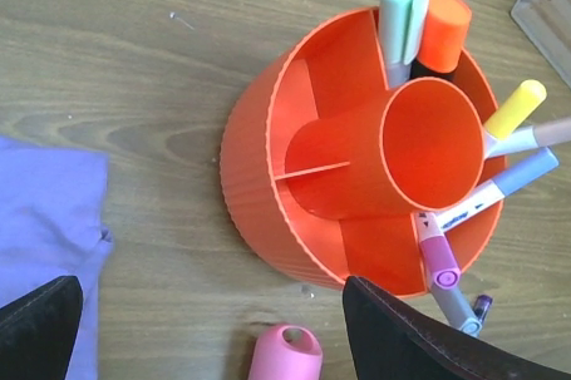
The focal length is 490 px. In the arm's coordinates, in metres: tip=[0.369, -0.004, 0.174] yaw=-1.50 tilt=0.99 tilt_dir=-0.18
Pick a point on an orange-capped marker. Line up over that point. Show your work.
Orange-capped marker: pixel (447, 23)
Where the gripper would land: (129, 275)
Offset right in the image: about 0.129 m
Offset up in the image: about 0.121 m
Image right, in the arm's axes = (cos(yaw), sin(yaw)) = (cos(-1.50), sin(-1.50)) = (0.071, -0.997)
Image up, in the arm's axes = (-sin(yaw), cos(yaw)) = (0.997, 0.071)
Move = offset right * image right + offset up * image up = 0.129 * (0.071, -0.997) + 0.121 * (0.997, 0.071) = (0.130, -0.120) m
Target = tip + move = (0.369, -0.004) + (0.130, -0.120) = (0.499, -0.124) m
Distance to move = sqrt(0.130^2 + (-0.120)^2) = 0.177 m
Lined up already (within 0.02 m)? 0.177 >= 0.02, so no
